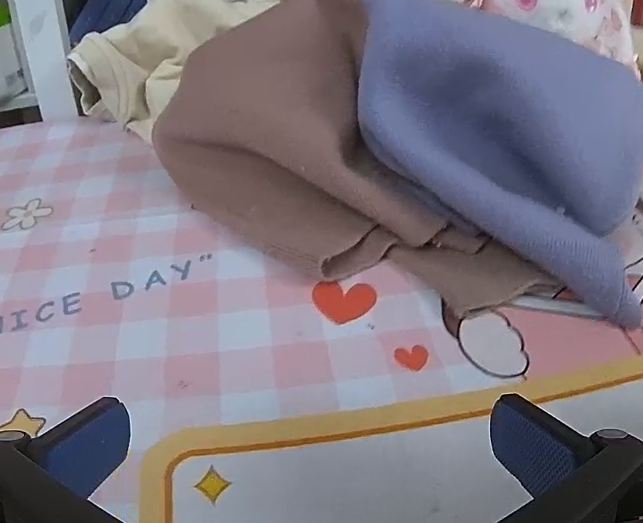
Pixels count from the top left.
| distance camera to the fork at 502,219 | can't see any fork |
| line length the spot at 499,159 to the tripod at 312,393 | not found |
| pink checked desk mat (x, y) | 11,274 |
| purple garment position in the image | 497,118 |
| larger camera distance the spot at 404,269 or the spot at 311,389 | the spot at 404,269 |
